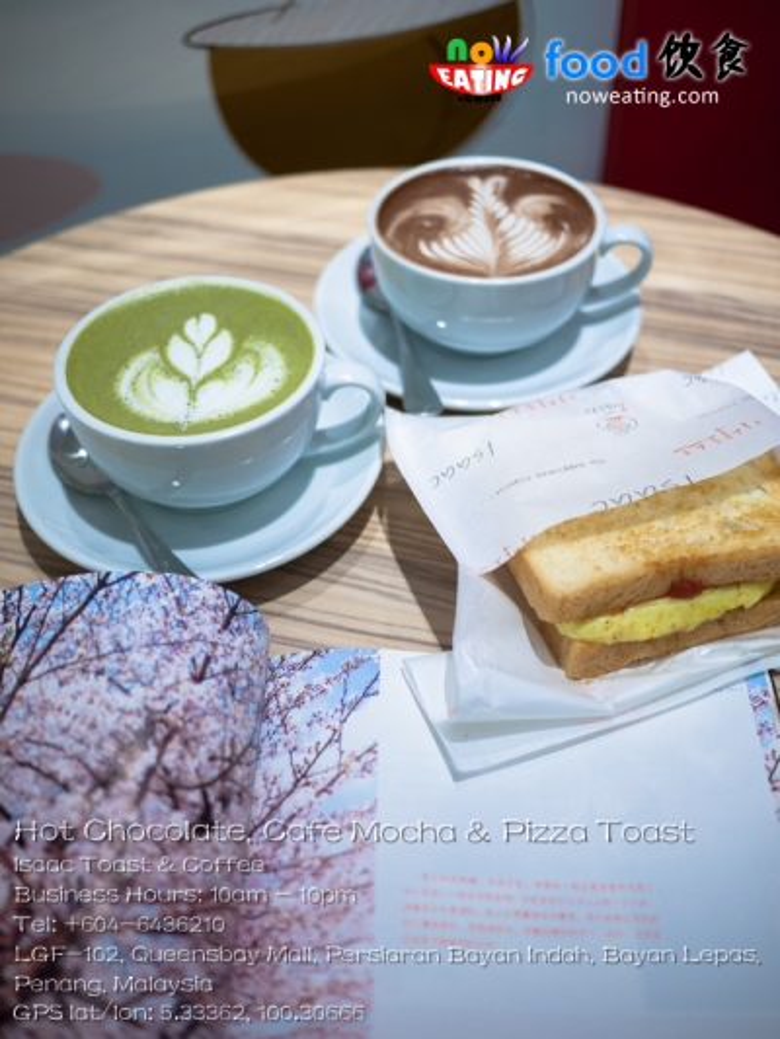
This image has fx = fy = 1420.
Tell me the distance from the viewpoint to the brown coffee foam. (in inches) approximately 27.4 inches
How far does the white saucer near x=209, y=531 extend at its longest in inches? approximately 5.8 inches
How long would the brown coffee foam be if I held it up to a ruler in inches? approximately 4.2 inches
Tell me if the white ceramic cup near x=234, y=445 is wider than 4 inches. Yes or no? yes
